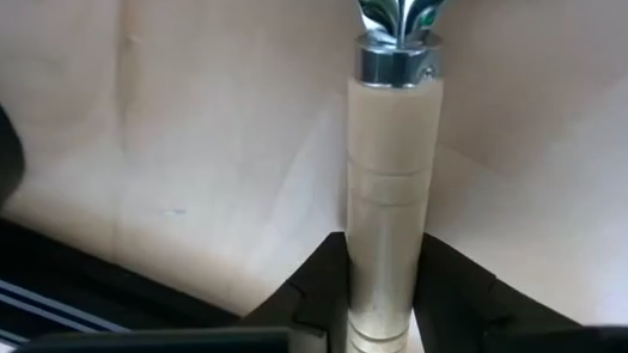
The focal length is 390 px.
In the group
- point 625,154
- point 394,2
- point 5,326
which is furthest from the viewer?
point 5,326

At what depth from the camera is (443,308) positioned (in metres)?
0.07

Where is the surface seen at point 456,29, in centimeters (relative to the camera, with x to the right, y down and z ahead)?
(2.3, -2.4, 6.1)

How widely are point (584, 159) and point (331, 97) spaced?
0.175 ft

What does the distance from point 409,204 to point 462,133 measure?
2.0 centimetres

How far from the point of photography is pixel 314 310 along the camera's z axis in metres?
0.06

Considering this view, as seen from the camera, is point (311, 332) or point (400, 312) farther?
point (400, 312)

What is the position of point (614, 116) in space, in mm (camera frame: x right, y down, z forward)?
(56, -11, 68)

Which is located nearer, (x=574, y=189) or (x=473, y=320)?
(x=473, y=320)

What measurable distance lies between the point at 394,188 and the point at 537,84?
3.2 centimetres

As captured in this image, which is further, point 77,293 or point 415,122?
point 77,293

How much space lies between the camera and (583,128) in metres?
0.07

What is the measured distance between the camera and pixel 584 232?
0.09 metres

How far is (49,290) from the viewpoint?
0.14m

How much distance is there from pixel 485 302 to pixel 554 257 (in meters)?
0.05

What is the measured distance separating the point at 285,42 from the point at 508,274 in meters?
0.09

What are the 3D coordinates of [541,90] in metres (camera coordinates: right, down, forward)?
(0.042, -0.016, 0.068)

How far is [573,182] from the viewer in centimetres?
7.9

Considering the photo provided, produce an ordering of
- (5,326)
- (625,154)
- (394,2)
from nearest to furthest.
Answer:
(394,2), (625,154), (5,326)

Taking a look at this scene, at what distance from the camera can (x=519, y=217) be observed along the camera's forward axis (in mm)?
89

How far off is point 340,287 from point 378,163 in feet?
0.08

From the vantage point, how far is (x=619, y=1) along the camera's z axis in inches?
2.23

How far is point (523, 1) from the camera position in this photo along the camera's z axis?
0.06m
